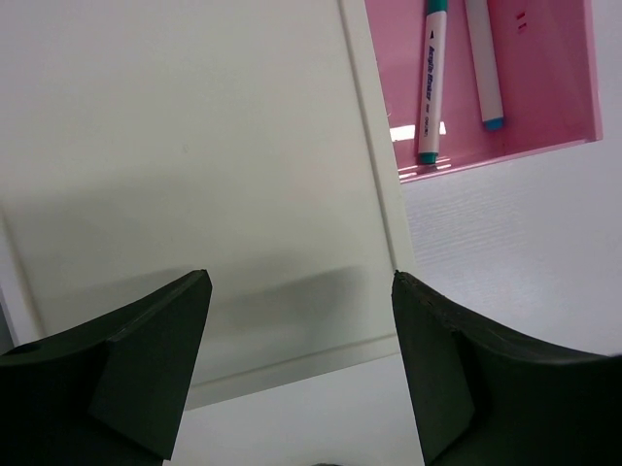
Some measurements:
**Is the point at <521, 99> at less than 0.43 meters from the camera?**
Yes.

**What's the range from the camera to the point at <555, 293>? I need it in m.**
~0.363 meters.

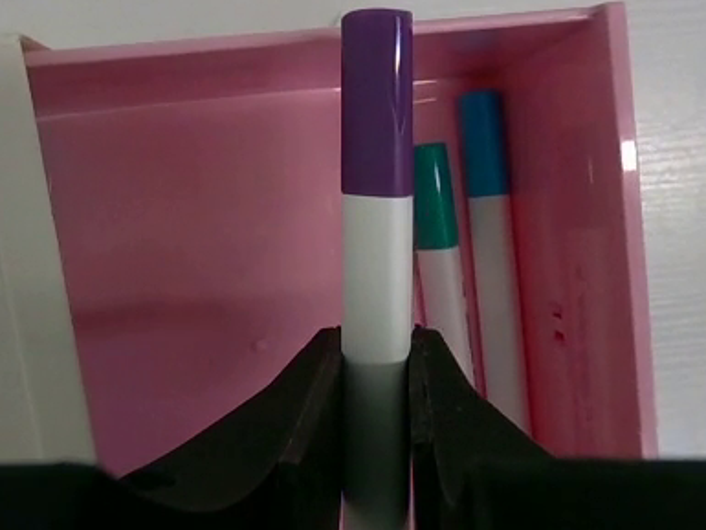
**Is the point at <398, 79> at less than 0.23 meters from the camera?**
Yes.

**What's the range from the camera to the point at <77, 13>? I need it in m.**
~0.278 meters.

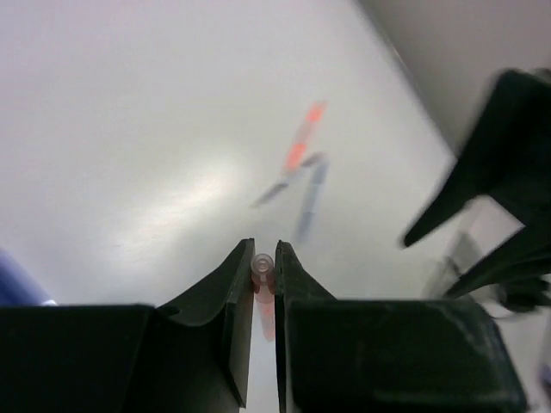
**Is the point at <8, 295> at less than 0.6 meters from the camera?**
Yes.

**What's the range from the camera to the point at <71, 232>? I need it in m.**
~0.338 meters.

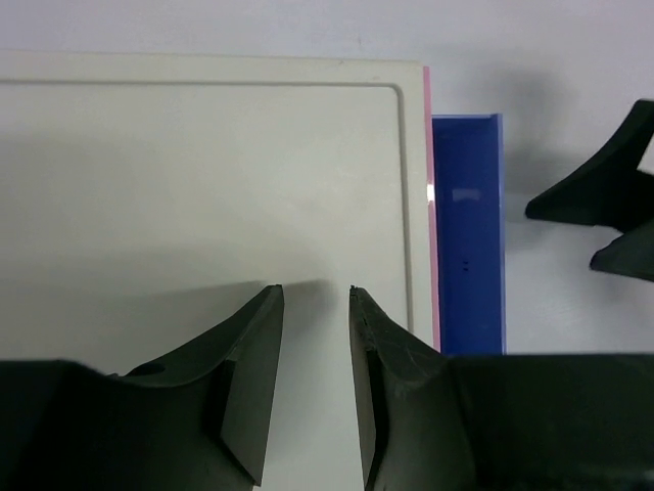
**Is the point at <516, 230> at less than 0.7 meters from the camera?**
Yes.

**What's the range from the camera to the point at <347, 160>? I need it in m.**
~0.160 meters.

